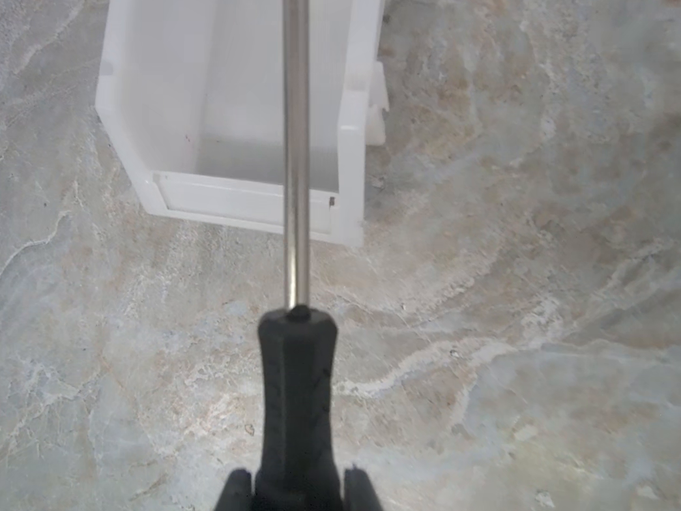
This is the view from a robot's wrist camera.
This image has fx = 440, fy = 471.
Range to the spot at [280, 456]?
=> Somewhere near 8.8cm.
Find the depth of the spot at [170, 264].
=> Estimated at 26.6cm.
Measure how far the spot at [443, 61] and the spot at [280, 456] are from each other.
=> Roughly 20.8cm in a straight line.
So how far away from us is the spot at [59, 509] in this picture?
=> The camera is 27.9cm from the spot at [59, 509].
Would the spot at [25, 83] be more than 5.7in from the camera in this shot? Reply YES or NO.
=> YES
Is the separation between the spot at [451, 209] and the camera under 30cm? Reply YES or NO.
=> YES
